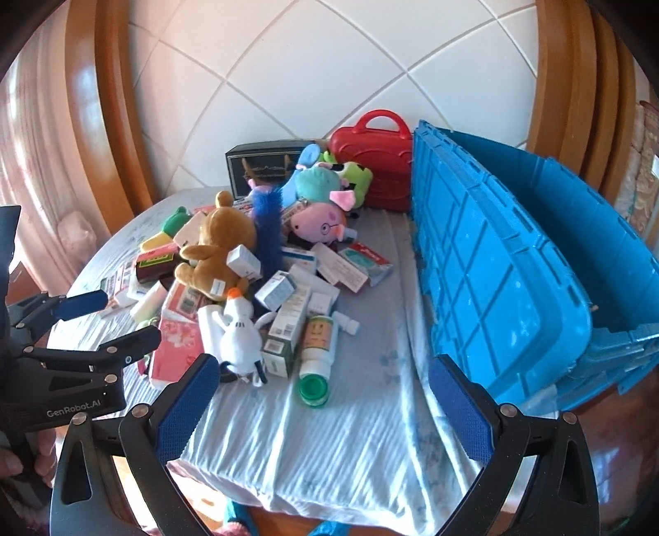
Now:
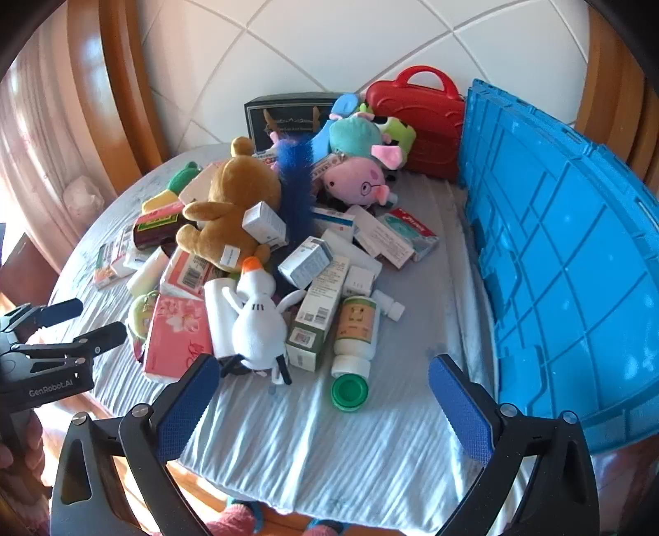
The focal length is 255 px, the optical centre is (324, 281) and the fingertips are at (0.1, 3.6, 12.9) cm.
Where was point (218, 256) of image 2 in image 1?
[208, 287]
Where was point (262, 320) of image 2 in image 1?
[243, 334]
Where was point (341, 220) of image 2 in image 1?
[304, 256]
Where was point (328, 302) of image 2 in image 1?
[293, 319]
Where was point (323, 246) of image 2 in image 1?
[288, 278]
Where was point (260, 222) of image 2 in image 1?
[240, 260]
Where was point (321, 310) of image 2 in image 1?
[288, 326]
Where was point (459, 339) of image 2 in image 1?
[408, 346]
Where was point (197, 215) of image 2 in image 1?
[190, 256]
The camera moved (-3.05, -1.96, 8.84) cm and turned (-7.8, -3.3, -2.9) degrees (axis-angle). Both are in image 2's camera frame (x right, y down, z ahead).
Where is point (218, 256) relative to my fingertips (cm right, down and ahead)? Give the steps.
In image 1: (208, 287)
Lens distortion: small
Without the rotation = (208, 287) rotated by (7.8, 3.3, 2.9) degrees = (225, 247)
Parallax in y = 247 - 256 = -9 px, too small to triangulate
Estimated depth ≈ 28.7 cm
Right of the camera ≈ -12.9 cm
Down from the camera ≈ -3.0 cm
Offset = (right, down, depth) - fingertips = (-12.9, -3.0, 28.7) - (0.1, 3.6, 12.9) = (-13.0, -6.6, 15.8) cm
Between the fingers? no
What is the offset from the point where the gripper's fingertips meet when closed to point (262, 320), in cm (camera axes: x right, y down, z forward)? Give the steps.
In image 1: (243, 334)
Lens distortion: too large to triangulate
Estimated depth ≈ 25.8 cm
Right of the camera ≈ -6.5 cm
Down from the camera ≈ 4.1 cm
Offset = (right, down, depth) - fingertips = (-6.5, 4.1, 25.8) - (0.1, 3.6, 12.9) = (-6.6, 0.5, 12.9) cm
Between the fingers? no
